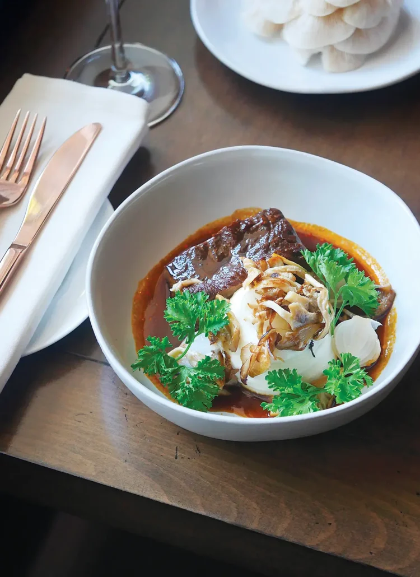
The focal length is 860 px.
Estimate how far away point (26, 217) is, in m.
0.534
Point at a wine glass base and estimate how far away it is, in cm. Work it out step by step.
Pixel: (138, 79)
Edge pixels: (77, 60), (182, 91)
Span in the image = √((182 - 77)² + (91 - 60)²) = 109 px
True span ≈ 8.2 cm
Distance = focal length × true span / span in the image = 860 × 8.2 / 109 = 64.7 cm
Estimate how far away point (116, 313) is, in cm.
49.7
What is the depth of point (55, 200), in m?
0.542
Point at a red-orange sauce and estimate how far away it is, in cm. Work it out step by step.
Pixel: (159, 293)
Edge pixels: (131, 316), (385, 282)
Span in the image = √((385 - 131)² + (316 - 282)²) = 256 px
True span ≈ 15.2 cm
Distance = focal length × true span / span in the image = 860 × 15.2 / 256 = 51.1 cm
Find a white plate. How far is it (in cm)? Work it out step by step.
Pixel: (69, 293)
Edge pixels: (31, 353), (110, 203)
Span in the image = √((110 - 31)² + (353 - 203)²) = 170 px
True span ≈ 10.0 cm
Distance = focal length × true span / span in the image = 860 × 10.0 / 170 = 50.6 cm
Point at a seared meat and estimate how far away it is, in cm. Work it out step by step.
Pixel: (235, 246)
Edge pixels: (171, 281), (292, 228)
Span in the image = √((292 - 171)² + (281 - 228)²) = 132 px
True span ≈ 7.9 cm
Distance = focal length × true span / span in the image = 860 × 7.9 / 132 = 51.5 cm
